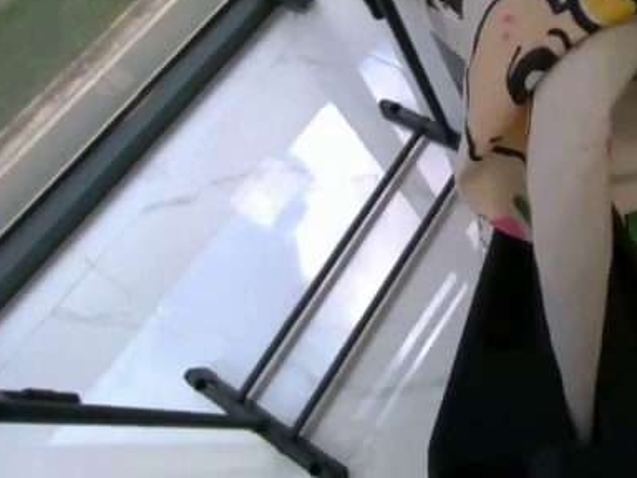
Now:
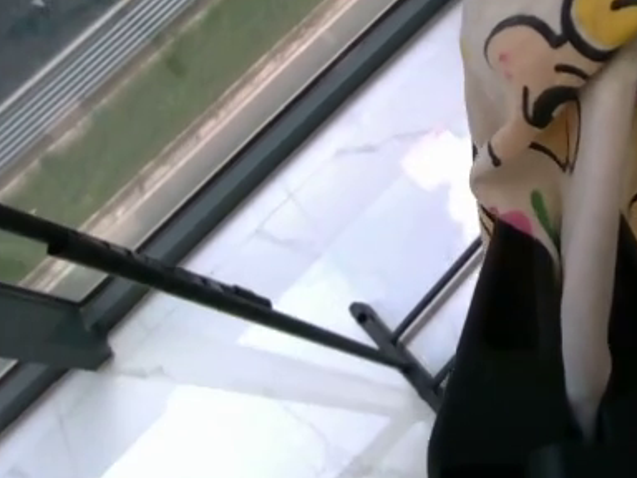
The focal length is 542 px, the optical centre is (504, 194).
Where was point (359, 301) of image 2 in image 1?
[195, 367]
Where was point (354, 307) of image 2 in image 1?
[189, 375]
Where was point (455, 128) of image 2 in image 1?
[281, 165]
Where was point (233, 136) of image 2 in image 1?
[5, 204]
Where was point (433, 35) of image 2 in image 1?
[246, 66]
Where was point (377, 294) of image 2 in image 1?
[216, 354]
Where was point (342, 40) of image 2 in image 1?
[137, 82]
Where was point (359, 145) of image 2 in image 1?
[169, 198]
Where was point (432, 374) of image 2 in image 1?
[289, 425]
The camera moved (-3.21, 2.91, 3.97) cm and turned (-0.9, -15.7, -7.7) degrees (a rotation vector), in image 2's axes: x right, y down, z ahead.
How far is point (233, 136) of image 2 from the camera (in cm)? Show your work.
Match in image 1: (5, 204)
Lens distortion: small
With the camera's turn undone = (5, 204) rotated by (0.9, 15.7, 7.7) degrees = (231, 148)
Disparity in y = 148 - 136 = 12 px
Pixels from centre = 148 - 194 = -46 px
Depth = (focal length * move down - pixels from centre * move ahead) / disparity = (542 * 2.91 - (-46) * 3.97) / 12 = (1577.22 - (-182.62)) / 12 = 1759.84 / 12 = 146.7 cm
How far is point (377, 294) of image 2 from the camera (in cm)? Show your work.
Match in image 1: (216, 354)
Lens distortion: small
With the camera's turn undone = (216, 354) rotated by (0.9, 15.7, 7.7) degrees = (371, 303)
Disparity in y = 303 - 294 = 9 px, too small to triangulate
Depth by eye ≈ 130.5 cm
